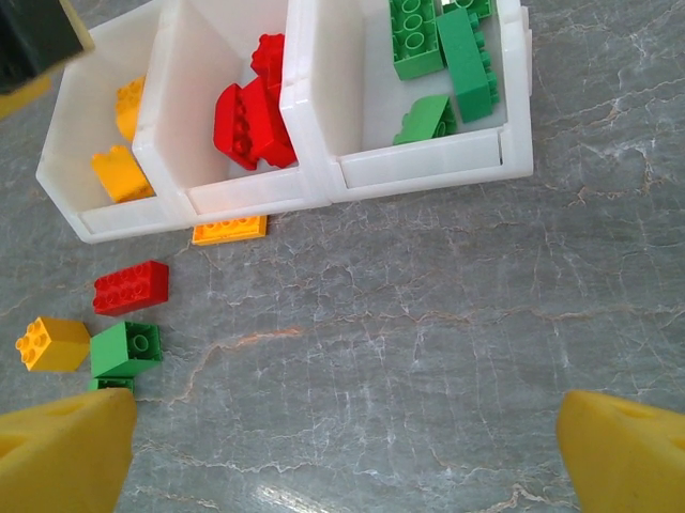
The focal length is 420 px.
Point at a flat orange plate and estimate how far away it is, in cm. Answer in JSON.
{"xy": [229, 229], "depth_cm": 31.5}
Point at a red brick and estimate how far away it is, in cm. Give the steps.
Pixel: (131, 286)
Edges: (93, 299), (168, 278)
Apparent size = sqrt((168 - 93)^2 + (299 - 278)^2) = 78 px
Physical size: about 6.7 cm
Depth = focal length * physical size / apparent size = 420 * 6.7 / 78 = 36.1 cm
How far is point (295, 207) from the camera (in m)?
0.28
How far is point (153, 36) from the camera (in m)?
0.35
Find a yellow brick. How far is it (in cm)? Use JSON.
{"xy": [51, 343], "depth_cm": 33.3}
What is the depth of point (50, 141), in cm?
33.6
